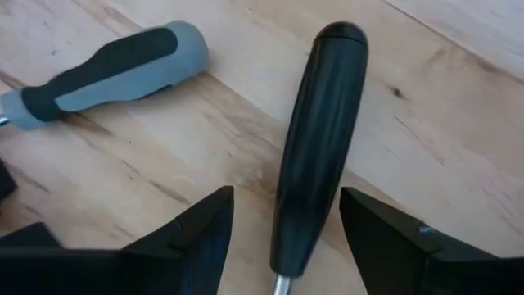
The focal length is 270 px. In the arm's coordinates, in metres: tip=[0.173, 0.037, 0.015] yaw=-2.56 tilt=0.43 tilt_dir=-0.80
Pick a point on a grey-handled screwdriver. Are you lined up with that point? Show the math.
Grey-handled screwdriver: at (144, 62)
Going straight down, the gripper lands at: (288, 192)
Offset right in the picture ≈ -0.064 m
Offset up in the picture ≈ 0.058 m
Picture right, in the arm's axes = (cos(yaw), sin(yaw)) = (cos(-2.56), sin(-2.56)) = (-0.836, -0.549)
Picture up, in the arm's axes = (-sin(yaw), cos(yaw)) = (0.549, -0.836)
Move = offset right * picture right + offset up * picture up = -0.064 * (-0.836, -0.549) + 0.058 * (0.549, -0.836) = (0.085, -0.013) m
New position = tip + move = (0.173, 0.037) + (0.085, -0.013) = (0.258, 0.024) m
Distance to move = sqrt(0.085^2 + (-0.013)^2) = 0.086 m
Lined up (within 0.02 m)? 0.086 >= 0.02, so no
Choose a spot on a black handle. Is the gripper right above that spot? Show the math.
Black handle: at (328, 99)
Going straight down, the gripper lands at: (288, 192)
Offset right in the picture ≈ 0.016 m
Offset up in the picture ≈ 0.039 m
Picture right, in the arm's axes = (cos(yaw), sin(yaw)) = (cos(-2.56), sin(-2.56)) = (-0.836, -0.549)
Picture up, in the arm's axes = (-sin(yaw), cos(yaw)) = (0.549, -0.836)
Move = offset right * picture right + offset up * picture up = 0.016 * (-0.836, -0.549) + 0.039 * (0.549, -0.836) = (0.008, -0.041) m
New position = tip + move = (0.173, 0.037) + (0.008, -0.041) = (0.181, -0.004) m
Distance to move = sqrt(0.008^2 + (-0.041)^2) = 0.042 m
Lined up (within 0.02 m)? 0.042 >= 0.02, so no
